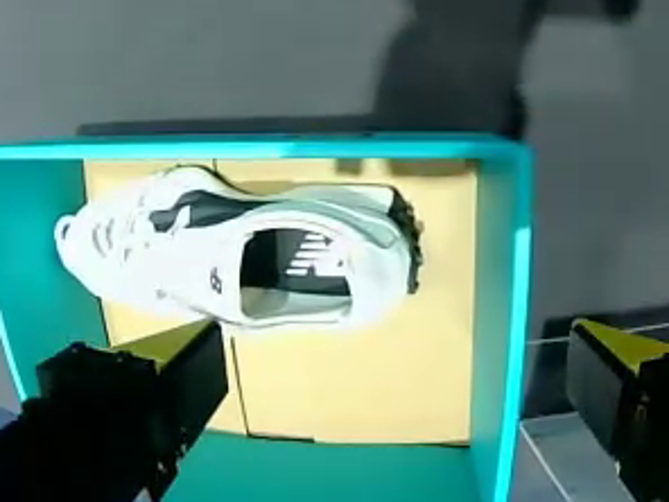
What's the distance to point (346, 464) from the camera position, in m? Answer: Roughly 0.41m.
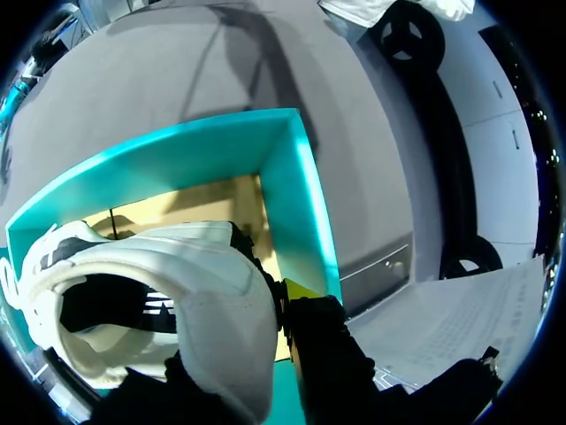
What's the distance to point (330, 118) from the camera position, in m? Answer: Roughly 0.26m.
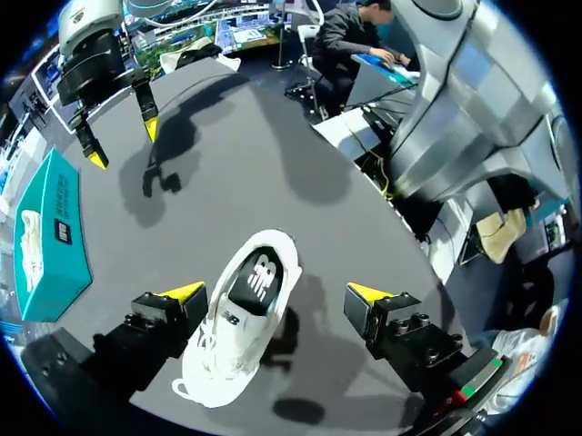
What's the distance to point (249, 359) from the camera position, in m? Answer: Roughly 0.17m.
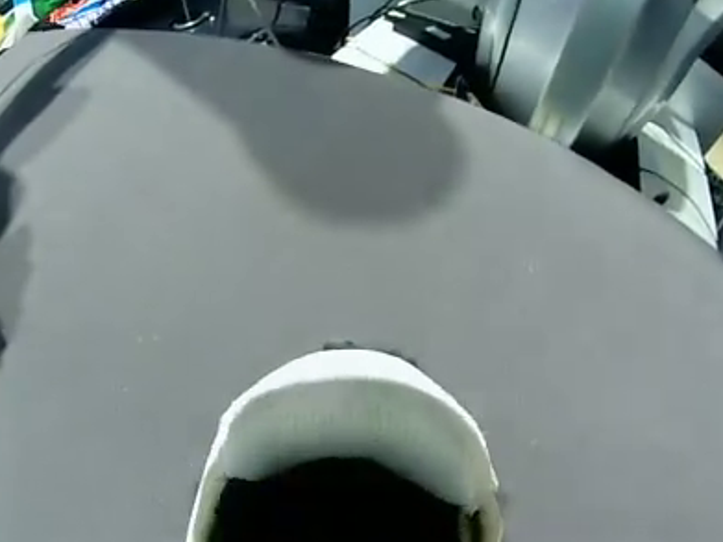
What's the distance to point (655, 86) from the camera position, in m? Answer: Roughly 0.41m.
